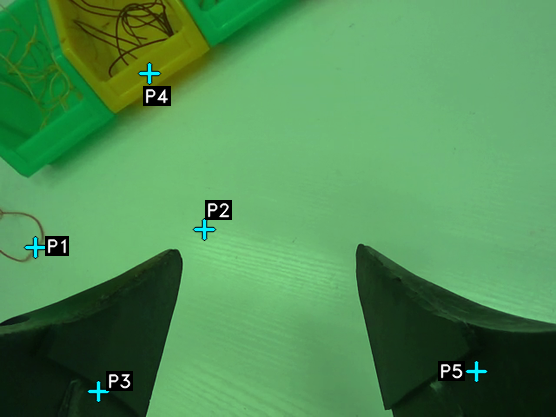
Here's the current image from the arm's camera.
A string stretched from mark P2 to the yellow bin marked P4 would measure 0.169 m.
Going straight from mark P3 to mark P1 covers 0.350 m.
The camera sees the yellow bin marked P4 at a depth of 0.339 m.
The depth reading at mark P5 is 0.059 m.
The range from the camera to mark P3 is 0.081 m.
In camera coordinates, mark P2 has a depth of 0.304 m.
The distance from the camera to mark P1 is 0.357 m.
